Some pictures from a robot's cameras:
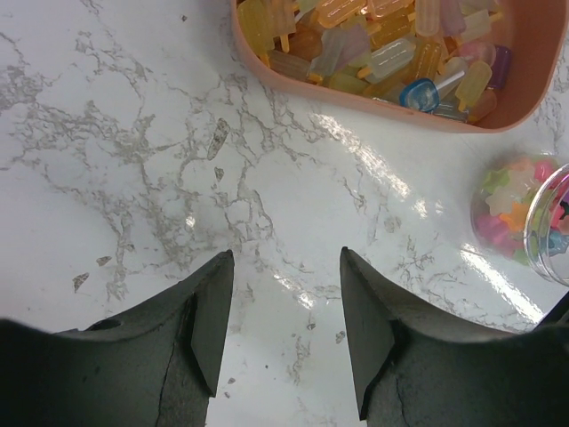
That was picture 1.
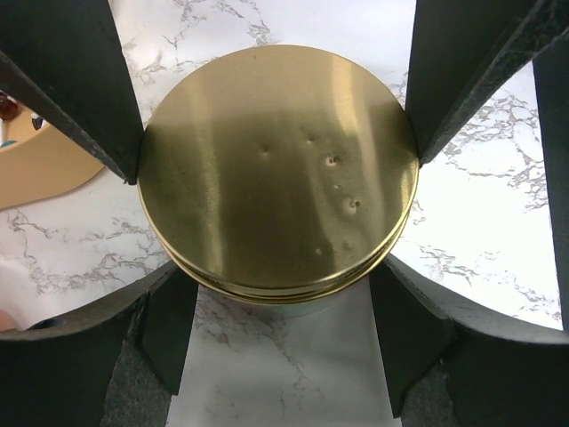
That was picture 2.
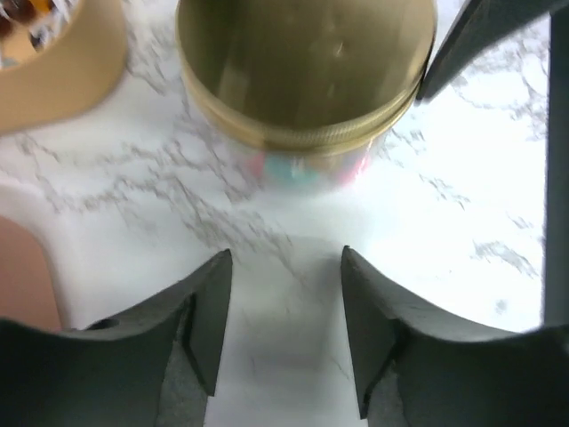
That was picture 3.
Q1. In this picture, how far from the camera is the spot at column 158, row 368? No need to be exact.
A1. About 68 millimeters

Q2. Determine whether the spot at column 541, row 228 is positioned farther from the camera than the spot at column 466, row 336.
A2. Yep

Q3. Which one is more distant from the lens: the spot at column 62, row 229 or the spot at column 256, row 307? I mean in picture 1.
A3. The spot at column 256, row 307

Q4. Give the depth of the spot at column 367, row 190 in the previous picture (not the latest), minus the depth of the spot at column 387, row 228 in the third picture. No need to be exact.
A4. -63 millimeters

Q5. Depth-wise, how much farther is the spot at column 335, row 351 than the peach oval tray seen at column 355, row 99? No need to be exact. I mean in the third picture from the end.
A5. About 75 millimeters

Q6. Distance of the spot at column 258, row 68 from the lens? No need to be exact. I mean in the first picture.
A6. About 184 millimeters

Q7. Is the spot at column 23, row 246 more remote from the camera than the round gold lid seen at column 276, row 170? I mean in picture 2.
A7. Yep

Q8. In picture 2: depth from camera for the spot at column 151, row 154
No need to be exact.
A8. About 101 millimeters

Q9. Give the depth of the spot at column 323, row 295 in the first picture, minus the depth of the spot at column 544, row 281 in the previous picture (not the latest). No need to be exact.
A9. 108 millimeters

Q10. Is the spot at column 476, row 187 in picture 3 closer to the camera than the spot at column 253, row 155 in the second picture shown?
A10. Nope

